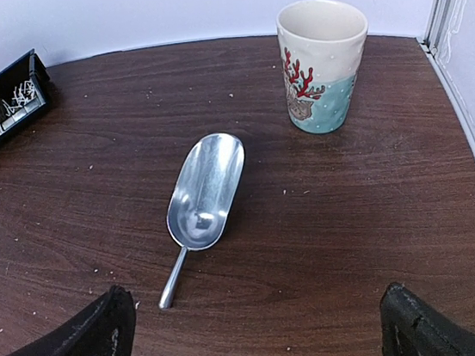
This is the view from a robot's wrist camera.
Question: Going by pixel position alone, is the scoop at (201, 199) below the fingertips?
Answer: No

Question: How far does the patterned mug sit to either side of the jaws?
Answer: 0.068 metres to the right

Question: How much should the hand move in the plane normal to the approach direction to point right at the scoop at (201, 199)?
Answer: 0.050 metres to the left / 0.068 metres down

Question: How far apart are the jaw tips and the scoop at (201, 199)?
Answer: 0.192 metres

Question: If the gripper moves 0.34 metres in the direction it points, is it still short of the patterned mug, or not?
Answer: No

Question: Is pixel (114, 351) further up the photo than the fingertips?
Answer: No

